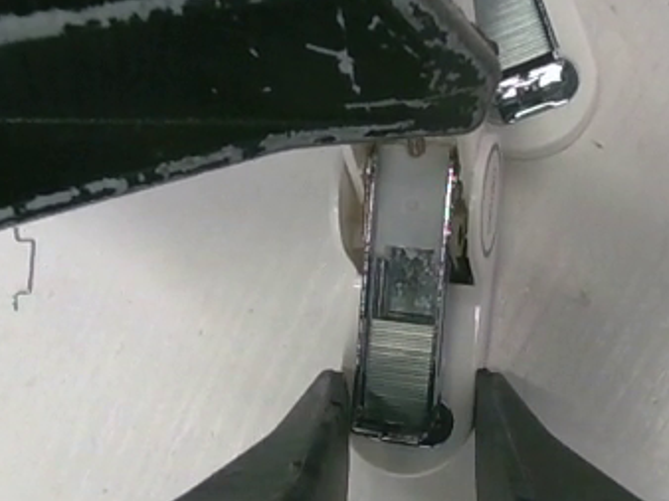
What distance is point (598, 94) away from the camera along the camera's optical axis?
0.148m

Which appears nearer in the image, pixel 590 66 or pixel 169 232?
pixel 590 66

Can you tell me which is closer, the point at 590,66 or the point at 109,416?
the point at 590,66

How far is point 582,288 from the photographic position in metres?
0.145

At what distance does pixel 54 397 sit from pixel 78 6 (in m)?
0.123

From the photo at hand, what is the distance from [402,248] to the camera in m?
0.135

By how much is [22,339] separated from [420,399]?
0.334ft

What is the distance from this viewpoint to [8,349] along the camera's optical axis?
187 mm

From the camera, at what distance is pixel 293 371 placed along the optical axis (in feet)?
0.536

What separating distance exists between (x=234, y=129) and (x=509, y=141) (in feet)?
0.232

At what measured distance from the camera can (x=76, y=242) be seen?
0.605 feet

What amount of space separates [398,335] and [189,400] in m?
0.058

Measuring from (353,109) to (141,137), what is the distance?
2.6cm

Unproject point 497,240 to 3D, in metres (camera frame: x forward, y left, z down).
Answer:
(0.150, -0.032, -0.002)

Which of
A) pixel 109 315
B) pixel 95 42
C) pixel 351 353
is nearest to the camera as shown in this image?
pixel 95 42

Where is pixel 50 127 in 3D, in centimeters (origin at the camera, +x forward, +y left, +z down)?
(9.3, 3.2, -1.4)

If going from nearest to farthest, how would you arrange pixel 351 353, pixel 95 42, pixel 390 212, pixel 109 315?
pixel 95 42, pixel 390 212, pixel 351 353, pixel 109 315

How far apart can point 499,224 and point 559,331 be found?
2.4 centimetres

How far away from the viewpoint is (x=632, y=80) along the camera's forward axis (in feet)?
0.481

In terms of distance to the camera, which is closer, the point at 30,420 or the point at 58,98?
the point at 58,98

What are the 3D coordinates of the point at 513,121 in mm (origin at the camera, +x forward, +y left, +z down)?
(147, -35, -25)

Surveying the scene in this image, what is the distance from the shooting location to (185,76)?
91 millimetres

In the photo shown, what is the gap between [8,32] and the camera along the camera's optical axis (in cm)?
7.8
